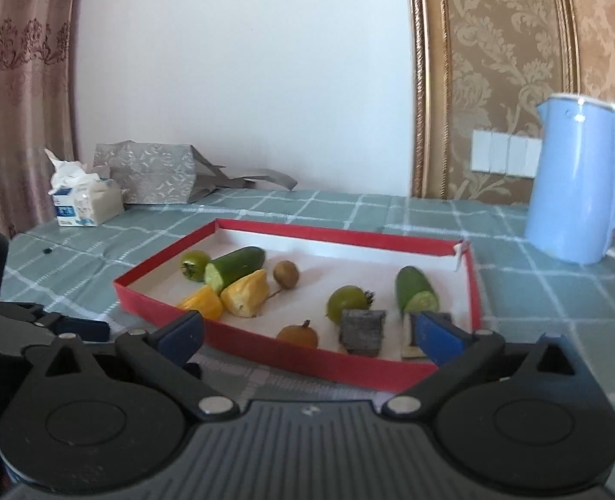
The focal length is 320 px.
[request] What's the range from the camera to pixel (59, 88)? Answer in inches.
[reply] ~33.8 inches
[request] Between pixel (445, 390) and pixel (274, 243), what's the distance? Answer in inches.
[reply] ~13.7 inches
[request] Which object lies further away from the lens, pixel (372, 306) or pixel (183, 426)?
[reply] pixel (372, 306)
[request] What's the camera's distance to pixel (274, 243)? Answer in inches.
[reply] ~15.7 inches
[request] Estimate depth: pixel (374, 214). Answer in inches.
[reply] ~20.5 inches
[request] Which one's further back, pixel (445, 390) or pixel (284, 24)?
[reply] pixel (284, 24)
